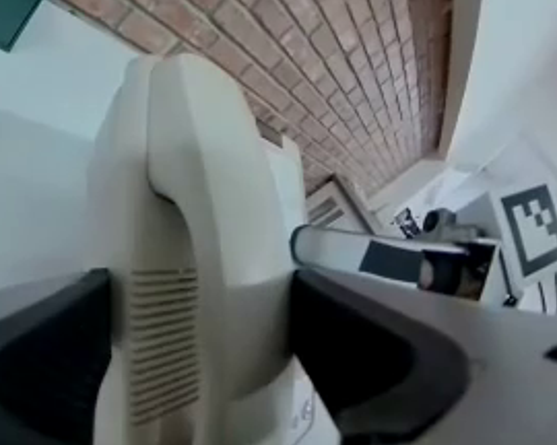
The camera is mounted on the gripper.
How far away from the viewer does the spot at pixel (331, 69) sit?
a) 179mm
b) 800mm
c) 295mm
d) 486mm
b
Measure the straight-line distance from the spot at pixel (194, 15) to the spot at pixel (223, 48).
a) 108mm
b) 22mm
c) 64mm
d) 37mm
a
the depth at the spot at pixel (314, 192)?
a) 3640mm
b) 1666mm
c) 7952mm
b
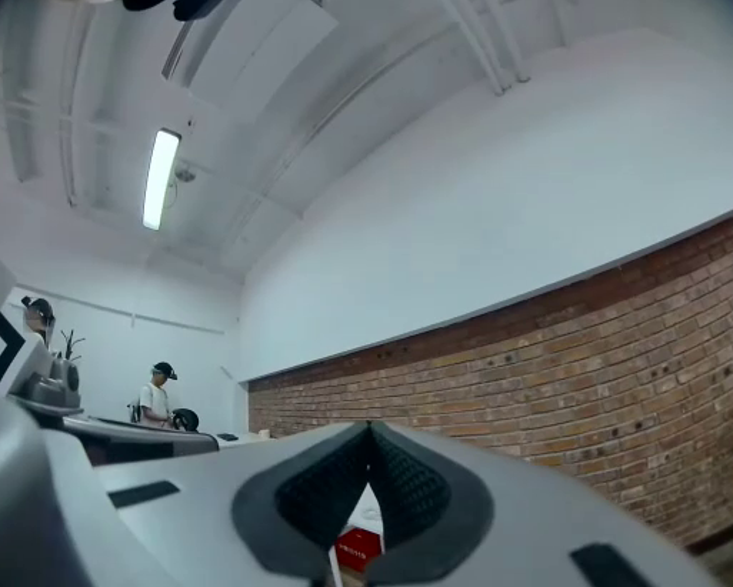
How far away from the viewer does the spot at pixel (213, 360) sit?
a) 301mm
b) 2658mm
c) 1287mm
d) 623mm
b
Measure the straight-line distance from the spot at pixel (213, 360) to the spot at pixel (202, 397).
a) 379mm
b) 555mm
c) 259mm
b
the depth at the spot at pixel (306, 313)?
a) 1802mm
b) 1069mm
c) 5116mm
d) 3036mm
a
